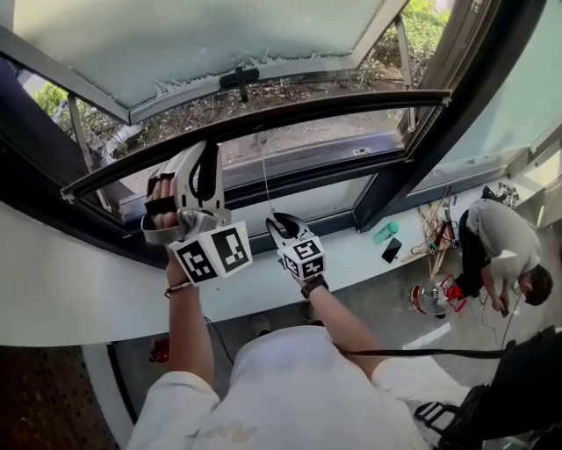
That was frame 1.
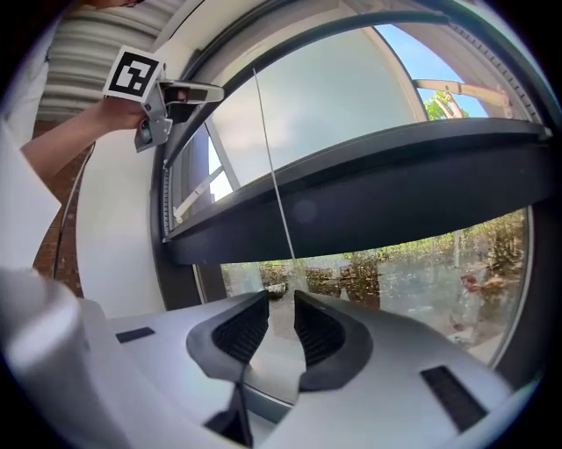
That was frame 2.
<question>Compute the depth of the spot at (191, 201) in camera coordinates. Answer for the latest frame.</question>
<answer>approx. 42.4 centimetres</answer>
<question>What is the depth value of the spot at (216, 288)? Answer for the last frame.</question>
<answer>approx. 43.3 centimetres</answer>
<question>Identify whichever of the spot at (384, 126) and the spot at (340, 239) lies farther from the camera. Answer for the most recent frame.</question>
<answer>the spot at (384, 126)</answer>
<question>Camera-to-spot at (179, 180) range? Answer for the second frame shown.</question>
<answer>approx. 38.2 centimetres</answer>
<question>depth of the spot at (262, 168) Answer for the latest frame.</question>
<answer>approx. 53.5 centimetres</answer>
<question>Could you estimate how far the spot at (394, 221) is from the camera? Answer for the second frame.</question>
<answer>approx. 8.9 centimetres</answer>
